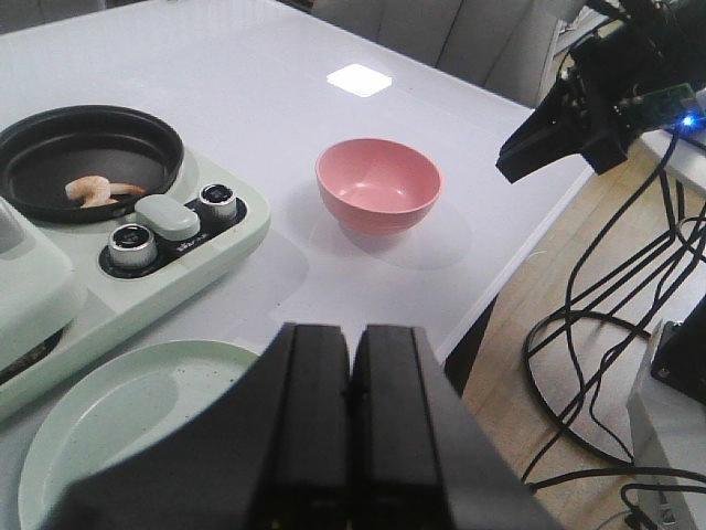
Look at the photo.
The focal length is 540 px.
(1) Tell me the distance from the viewpoint to pixel (x=447, y=493).
Solution: 0.067 m
(2) Tell me the distance from the viewpoint to pixel (x=507, y=152).
Solution: 0.407 m
(3) Tell me the distance from the viewpoint to pixel (x=343, y=256).
Solution: 0.550 m
